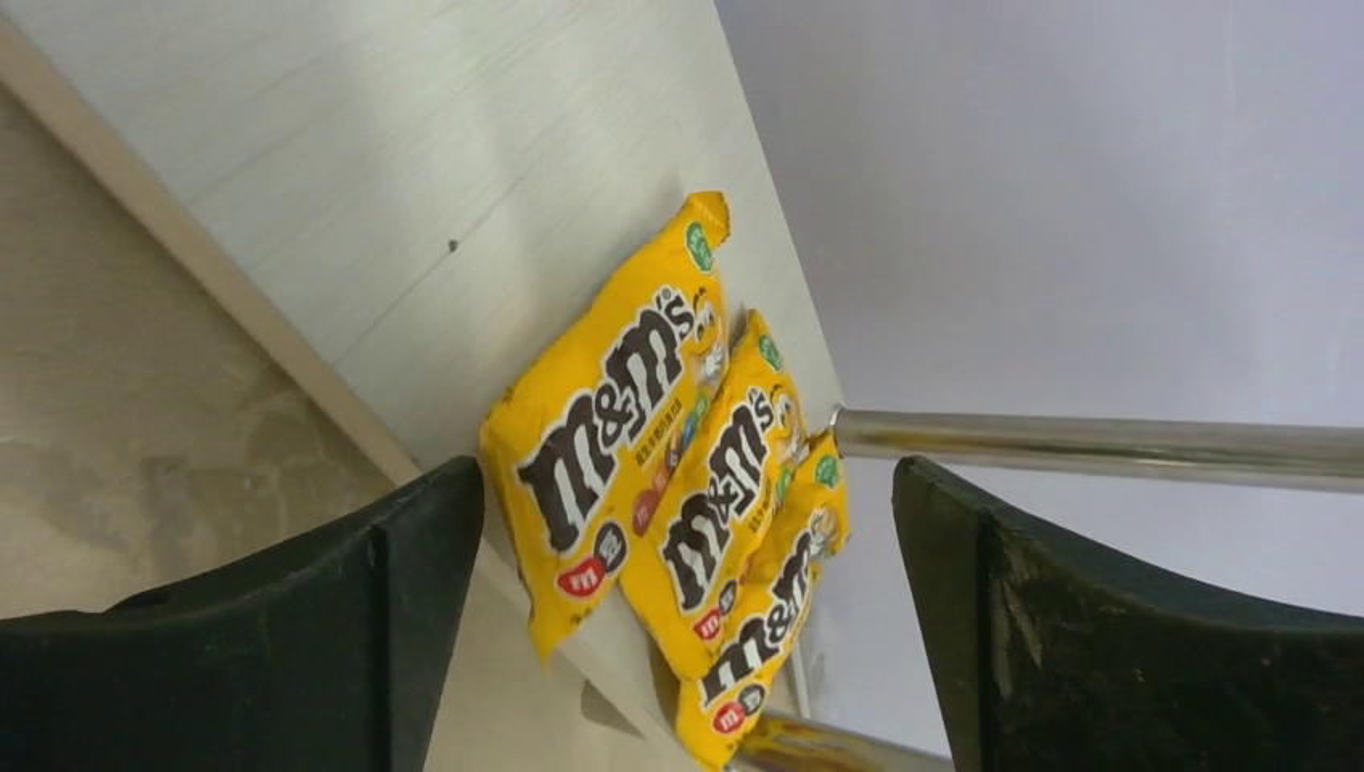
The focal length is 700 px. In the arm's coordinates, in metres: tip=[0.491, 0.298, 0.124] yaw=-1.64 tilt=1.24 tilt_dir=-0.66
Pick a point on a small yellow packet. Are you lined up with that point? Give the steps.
Small yellow packet: pixel (579, 435)
Going straight down, the gripper lands at: (602, 464)
Gap right in the picture ≈ -0.009 m
Gap up in the picture ≈ 0.006 m
Picture right, in the arm's axes = (cos(yaw), sin(yaw)) = (cos(-1.64), sin(-1.64)) = (-0.069, -0.998)
Picture up, in the arm's axes = (-sin(yaw), cos(yaw)) = (0.998, -0.069)
Move = gap right × picture right + gap up × picture up = -0.009 × (-0.069, -0.998) + 0.006 × (0.998, -0.069) = (0.007, 0.009) m
Target = tip + move = (0.491, 0.298) + (0.007, 0.009) = (0.498, 0.307) m
Length of the move = √(0.007² + 0.009²) = 0.011 m
Lined up (within 0.02 m)? 0.011 < 0.02, so yes
